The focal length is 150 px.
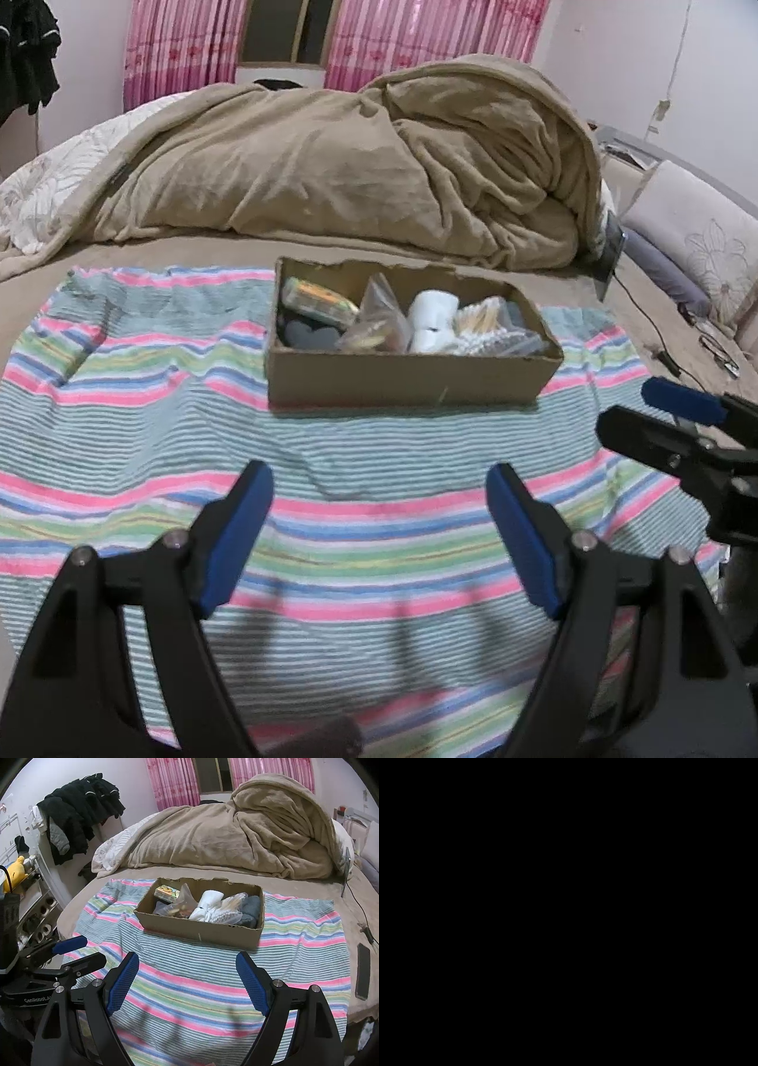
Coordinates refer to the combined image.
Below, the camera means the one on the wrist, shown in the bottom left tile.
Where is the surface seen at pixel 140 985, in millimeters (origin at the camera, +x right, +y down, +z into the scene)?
(-97, 149, 264)

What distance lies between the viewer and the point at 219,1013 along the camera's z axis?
201 millimetres

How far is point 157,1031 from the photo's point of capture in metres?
0.20

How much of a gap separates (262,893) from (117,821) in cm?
213.8

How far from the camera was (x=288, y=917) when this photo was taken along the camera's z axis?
0.29m

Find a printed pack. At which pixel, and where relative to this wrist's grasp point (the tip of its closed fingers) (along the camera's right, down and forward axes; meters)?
(167, 893), offset (-0.049, -0.083, 0.211)

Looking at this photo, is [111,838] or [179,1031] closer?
[179,1031]

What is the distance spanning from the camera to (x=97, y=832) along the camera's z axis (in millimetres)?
1330

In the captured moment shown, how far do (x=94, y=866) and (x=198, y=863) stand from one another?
667mm

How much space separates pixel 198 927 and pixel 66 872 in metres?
1.87

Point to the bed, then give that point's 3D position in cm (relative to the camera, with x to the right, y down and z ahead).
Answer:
(308, 878), at (49.2, -14.0, 43.1)

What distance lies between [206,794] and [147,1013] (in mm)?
3178

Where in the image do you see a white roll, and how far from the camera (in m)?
(208, 902), 0.290 m

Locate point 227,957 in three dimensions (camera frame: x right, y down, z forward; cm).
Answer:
(7.5, 8.2, 25.5)

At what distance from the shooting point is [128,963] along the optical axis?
3.84 inches

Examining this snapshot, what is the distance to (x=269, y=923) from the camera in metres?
0.28

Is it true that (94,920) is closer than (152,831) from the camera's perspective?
Yes

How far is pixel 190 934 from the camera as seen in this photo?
0.939ft

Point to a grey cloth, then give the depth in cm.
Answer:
[250,908], 26.4 cm

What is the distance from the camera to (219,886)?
0.32 meters

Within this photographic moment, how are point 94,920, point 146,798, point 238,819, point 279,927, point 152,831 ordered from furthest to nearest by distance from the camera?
point 146,798
point 152,831
point 238,819
point 94,920
point 279,927

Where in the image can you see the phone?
(364, 971)

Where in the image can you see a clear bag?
(180, 905)
